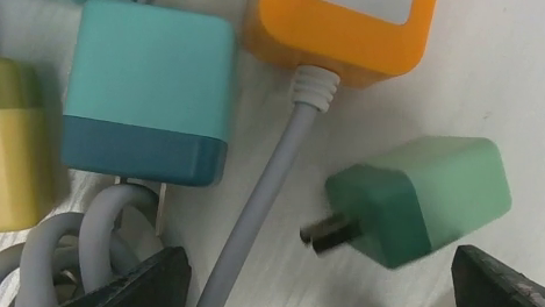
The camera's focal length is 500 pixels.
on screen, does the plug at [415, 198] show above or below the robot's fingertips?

above

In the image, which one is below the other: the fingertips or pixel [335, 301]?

pixel [335, 301]

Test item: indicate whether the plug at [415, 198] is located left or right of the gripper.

right

